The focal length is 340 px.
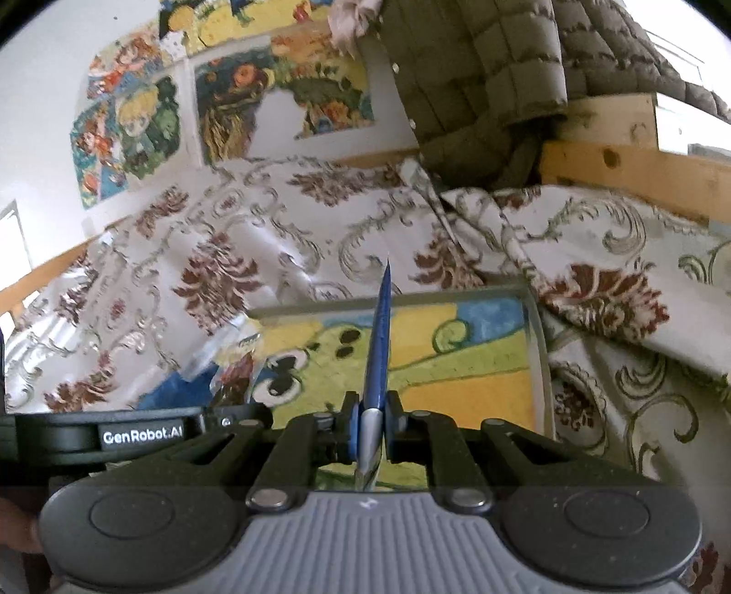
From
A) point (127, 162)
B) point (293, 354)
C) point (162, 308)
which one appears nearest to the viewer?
point (293, 354)

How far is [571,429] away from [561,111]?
0.40 m

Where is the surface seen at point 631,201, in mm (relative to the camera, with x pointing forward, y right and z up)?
(254, 267, 118)

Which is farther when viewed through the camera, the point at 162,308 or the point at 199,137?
the point at 199,137

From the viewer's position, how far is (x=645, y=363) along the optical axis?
16.6 cm

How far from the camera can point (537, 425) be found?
0.20 m

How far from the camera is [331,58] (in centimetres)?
78.2

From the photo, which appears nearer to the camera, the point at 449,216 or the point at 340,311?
the point at 340,311

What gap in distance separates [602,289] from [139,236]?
0.77 meters

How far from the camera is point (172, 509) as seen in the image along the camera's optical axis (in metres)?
0.05

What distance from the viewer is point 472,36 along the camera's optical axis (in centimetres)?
41.1

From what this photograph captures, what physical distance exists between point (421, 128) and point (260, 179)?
0.35 metres

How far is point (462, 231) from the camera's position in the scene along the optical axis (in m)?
0.47

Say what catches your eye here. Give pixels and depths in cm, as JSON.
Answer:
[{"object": "flat blue packet", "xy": [380, 338], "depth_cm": 15.6}, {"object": "box", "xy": [457, 366], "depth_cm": 28.2}]

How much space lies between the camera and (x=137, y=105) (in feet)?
2.49

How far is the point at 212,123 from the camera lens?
2.739 feet

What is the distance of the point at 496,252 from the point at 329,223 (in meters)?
0.26

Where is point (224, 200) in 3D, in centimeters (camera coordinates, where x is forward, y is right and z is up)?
(57.8, -27.7, 22.3)
